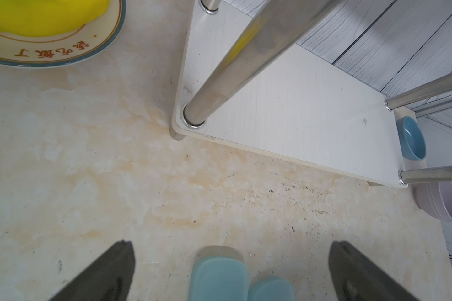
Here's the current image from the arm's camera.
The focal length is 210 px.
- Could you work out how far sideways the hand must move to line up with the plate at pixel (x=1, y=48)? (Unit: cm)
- 22.1 centimeters left
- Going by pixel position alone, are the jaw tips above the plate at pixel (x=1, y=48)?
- no
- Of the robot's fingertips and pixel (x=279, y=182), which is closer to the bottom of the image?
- the robot's fingertips
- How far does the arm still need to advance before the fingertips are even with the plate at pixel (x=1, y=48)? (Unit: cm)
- approximately 15.7 centimeters
